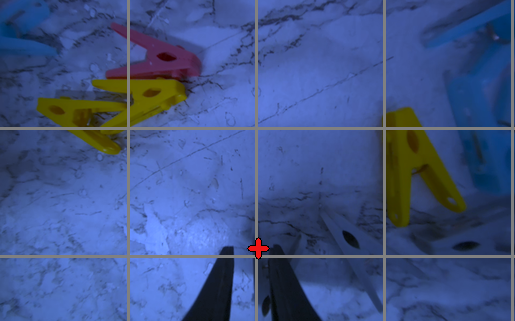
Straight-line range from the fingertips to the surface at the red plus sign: 1.6 cm.
